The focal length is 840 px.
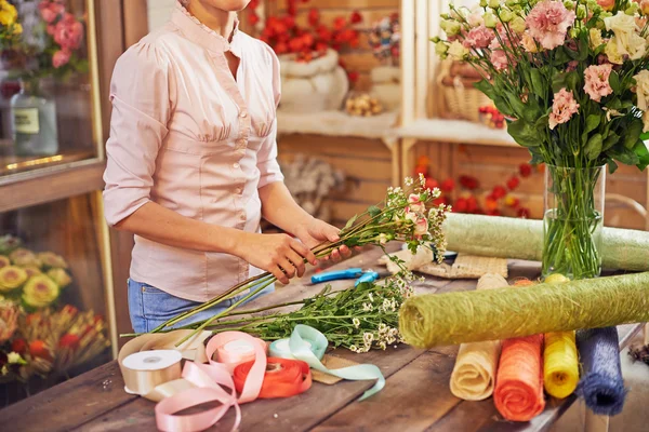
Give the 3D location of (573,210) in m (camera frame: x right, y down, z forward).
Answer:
(0.52, -0.01, 1.75)

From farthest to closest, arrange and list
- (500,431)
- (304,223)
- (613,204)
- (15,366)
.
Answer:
(613,204), (15,366), (304,223), (500,431)

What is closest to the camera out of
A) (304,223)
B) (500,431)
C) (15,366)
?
(500,431)

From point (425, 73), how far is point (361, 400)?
287 cm

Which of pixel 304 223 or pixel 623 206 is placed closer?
pixel 304 223

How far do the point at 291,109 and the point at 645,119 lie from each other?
2.81 metres

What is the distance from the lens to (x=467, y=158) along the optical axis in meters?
4.21

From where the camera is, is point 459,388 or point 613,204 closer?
point 459,388

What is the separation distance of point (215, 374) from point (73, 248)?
1.75 metres

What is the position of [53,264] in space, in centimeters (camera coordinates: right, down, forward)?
(-92, 16, 286)

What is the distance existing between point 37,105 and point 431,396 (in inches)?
75.4

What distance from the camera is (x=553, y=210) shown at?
1.78 m

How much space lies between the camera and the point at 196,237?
1654 mm

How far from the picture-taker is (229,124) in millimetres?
1732

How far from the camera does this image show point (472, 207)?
161 inches

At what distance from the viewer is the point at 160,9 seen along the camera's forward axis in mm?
2902

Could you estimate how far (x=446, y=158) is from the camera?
4191mm

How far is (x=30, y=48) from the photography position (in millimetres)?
2686

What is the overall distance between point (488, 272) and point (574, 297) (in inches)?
19.2

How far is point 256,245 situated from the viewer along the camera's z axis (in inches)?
62.3

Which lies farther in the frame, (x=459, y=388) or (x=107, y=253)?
(x=107, y=253)

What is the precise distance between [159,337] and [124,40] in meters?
1.62

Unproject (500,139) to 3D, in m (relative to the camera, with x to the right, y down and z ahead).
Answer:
(0.74, -0.32, 3.55)
